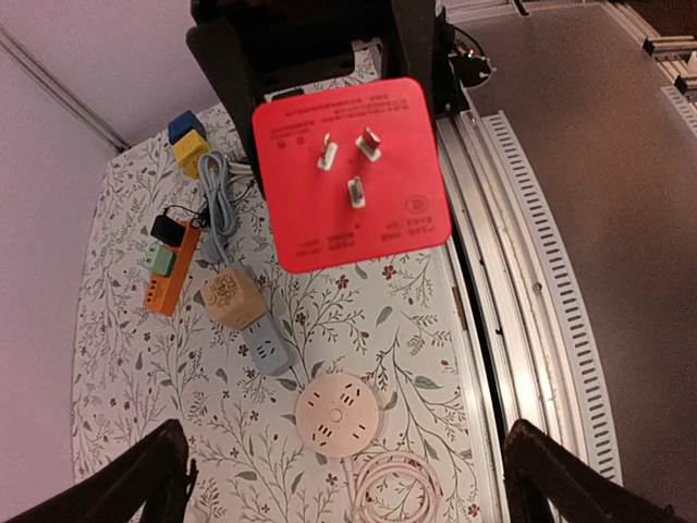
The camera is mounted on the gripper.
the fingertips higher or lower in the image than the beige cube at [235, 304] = lower
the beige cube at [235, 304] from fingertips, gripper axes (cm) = 13.2 left, 14.4 down, 30.0 forward
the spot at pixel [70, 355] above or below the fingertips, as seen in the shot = above
